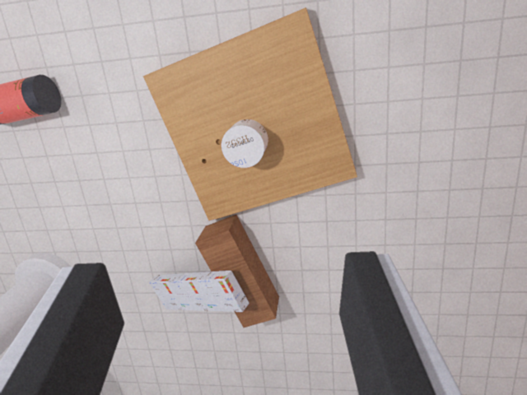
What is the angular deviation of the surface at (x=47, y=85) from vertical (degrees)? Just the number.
0

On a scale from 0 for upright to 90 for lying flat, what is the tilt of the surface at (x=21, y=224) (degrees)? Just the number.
90

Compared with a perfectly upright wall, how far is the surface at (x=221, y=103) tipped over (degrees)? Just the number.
90

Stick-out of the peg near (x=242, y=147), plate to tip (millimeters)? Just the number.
35

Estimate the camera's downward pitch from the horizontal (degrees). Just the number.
67

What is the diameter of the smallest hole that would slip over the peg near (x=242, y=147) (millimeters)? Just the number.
46

